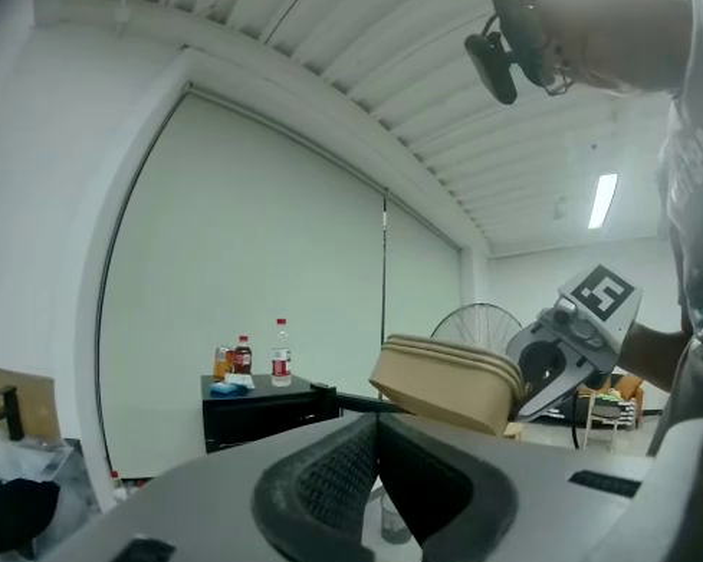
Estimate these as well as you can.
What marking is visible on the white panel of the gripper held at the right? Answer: It bears a square black-and-white fiducial marker.
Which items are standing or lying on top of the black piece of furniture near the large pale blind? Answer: Bottles, an orange-brown container, and a blue and white item.
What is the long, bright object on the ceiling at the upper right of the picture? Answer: It is a lit ceiling light.
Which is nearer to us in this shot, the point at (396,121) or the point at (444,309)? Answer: The point at (396,121)
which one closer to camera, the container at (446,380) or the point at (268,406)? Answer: The container
